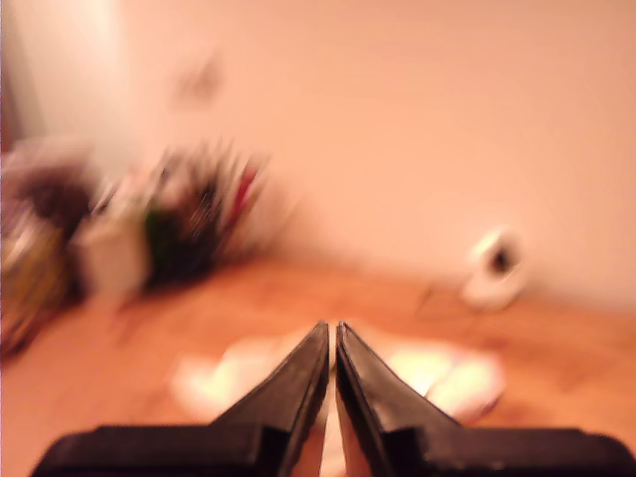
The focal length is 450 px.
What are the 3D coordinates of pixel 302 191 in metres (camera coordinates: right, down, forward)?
(-0.048, -0.105, 1.002)

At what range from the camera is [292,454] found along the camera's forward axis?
75 mm

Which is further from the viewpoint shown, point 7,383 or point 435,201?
point 435,201

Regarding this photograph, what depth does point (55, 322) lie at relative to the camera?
0.807 m

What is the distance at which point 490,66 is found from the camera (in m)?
0.736

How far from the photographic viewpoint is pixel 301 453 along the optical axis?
84mm

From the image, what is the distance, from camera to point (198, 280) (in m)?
0.951

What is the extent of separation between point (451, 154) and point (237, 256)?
544 millimetres

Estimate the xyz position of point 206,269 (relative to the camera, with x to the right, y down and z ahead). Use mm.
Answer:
(-262, 70, 1004)

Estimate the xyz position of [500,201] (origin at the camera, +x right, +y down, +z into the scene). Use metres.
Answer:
(0.309, -0.065, 0.796)

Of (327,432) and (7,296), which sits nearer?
(327,432)

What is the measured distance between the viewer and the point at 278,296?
2.798ft

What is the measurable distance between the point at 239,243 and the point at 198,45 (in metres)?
0.459

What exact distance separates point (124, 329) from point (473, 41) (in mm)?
749

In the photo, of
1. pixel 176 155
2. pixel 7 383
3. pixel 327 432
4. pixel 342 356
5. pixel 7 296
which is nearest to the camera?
pixel 342 356

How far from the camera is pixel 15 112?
153.7 centimetres

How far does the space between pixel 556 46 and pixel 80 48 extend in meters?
1.216

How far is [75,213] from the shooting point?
2.954 ft

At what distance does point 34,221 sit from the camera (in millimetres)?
858

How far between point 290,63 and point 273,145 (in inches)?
6.98

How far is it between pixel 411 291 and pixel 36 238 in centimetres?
70.4

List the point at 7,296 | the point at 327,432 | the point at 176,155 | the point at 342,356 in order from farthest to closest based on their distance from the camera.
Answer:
1. the point at 176,155
2. the point at 7,296
3. the point at 327,432
4. the point at 342,356

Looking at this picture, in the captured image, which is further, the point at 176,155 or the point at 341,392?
the point at 176,155
